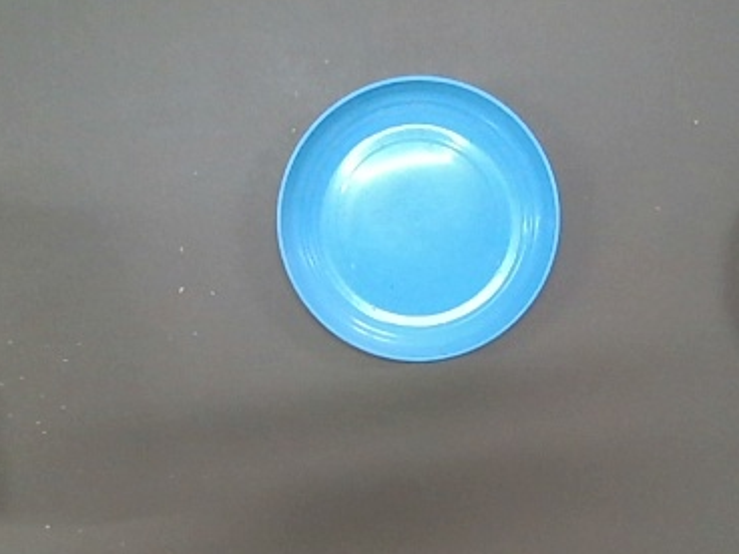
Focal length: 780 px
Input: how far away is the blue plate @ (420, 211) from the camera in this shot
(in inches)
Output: 22.2 inches
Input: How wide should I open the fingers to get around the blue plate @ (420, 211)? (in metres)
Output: 0.199 metres
